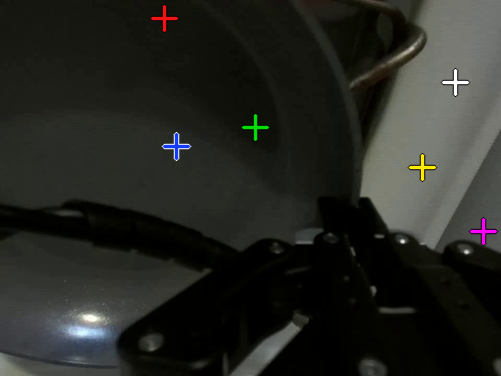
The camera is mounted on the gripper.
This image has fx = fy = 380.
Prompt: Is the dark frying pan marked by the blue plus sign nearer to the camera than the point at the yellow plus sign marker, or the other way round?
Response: The dark frying pan marked by the blue plus sign.

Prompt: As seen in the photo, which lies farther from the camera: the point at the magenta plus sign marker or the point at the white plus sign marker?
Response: The point at the magenta plus sign marker.

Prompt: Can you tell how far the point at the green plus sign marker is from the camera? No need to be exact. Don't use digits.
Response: Seventeen centimetres.

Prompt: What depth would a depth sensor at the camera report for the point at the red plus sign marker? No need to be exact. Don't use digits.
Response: Sixteen centimetres.

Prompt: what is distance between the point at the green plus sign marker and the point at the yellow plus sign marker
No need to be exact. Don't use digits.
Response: Twelve centimetres.

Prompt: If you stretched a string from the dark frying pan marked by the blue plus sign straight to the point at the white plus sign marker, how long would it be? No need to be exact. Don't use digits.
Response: Sixteen centimetres.

